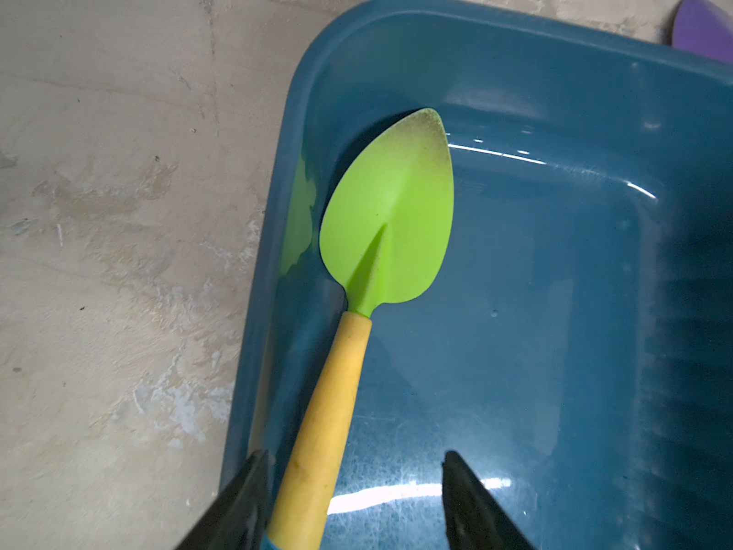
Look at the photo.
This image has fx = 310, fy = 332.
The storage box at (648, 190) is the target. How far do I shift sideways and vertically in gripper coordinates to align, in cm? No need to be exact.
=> 18 centimetres to the right, 4 centimetres up
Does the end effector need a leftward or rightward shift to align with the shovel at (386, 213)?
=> right
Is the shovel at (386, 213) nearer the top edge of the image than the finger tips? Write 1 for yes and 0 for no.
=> 1
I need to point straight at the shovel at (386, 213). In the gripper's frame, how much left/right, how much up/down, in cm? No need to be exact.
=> 1 centimetre to the right, 4 centimetres up
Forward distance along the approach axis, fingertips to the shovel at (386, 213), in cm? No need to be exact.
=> 10 centimetres
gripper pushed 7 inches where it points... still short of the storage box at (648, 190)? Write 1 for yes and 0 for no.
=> 0
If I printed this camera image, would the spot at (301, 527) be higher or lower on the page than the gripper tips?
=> lower
